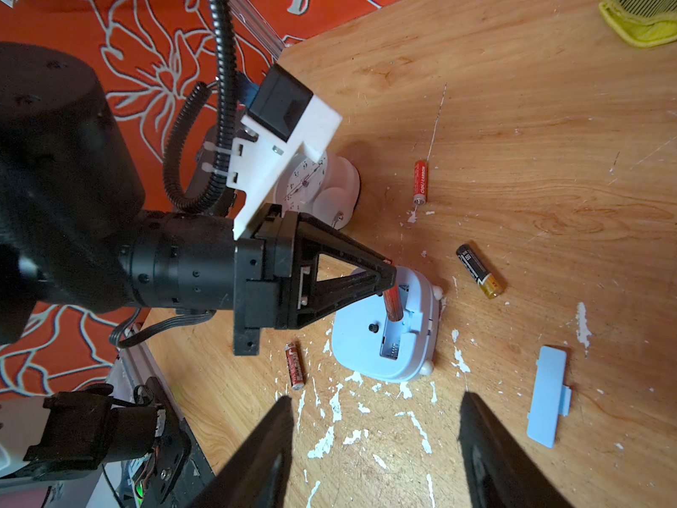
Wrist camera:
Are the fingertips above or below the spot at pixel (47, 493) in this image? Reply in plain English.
In the image, the fingertips are above the spot at pixel (47, 493).
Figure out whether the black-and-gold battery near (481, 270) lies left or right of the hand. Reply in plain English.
With respect to the fingers, the black-and-gold battery near (481, 270) is located on the right.
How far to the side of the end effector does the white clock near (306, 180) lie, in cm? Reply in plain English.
I need to move sideways to line up with the white clock near (306, 180), and the move is 9.9 centimeters to the left.
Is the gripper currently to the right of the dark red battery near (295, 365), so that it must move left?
yes
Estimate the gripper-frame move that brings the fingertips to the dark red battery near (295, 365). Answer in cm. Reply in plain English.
The fingertips will meet the dark red battery near (295, 365) after a gripper-frame move of 9.5 centimeters to the left, 16.2 centimeters down and 16.5 centimeters forward.
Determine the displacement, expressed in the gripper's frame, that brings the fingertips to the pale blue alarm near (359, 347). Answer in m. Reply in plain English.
In the end effector's frame, the offset from the fingertips to the pale blue alarm near (359, 347) is 0.019 meters to the left, 0.090 meters down and 0.118 meters forward.
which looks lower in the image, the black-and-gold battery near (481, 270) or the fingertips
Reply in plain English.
The fingertips are lower in the image.
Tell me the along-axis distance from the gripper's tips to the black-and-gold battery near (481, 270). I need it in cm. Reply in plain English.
The axial distance from the jaws to the black-and-gold battery near (481, 270) is 14.1 centimeters.
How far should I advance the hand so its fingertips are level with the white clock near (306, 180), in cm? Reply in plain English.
Counting only the direction the gripper points, the white clock near (306, 180) is ahead of the jaw tips by 30.8 centimeters.
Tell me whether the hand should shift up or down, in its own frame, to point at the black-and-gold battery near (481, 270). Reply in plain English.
In gripper coordinates, pointing straight at the black-and-gold battery near (481, 270) requires the gripper to move down.
